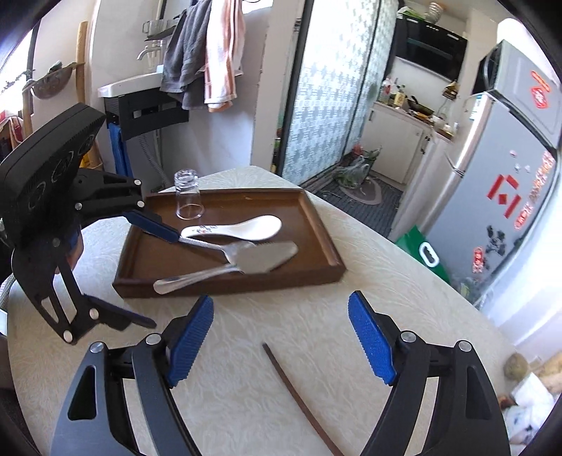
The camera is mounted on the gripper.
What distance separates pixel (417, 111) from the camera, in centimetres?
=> 151.3
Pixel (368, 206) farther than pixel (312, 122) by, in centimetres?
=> 51.1
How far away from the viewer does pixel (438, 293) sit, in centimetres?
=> 27.5
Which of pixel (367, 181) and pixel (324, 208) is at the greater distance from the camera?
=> pixel (367, 181)
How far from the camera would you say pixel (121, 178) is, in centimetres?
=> 16.2
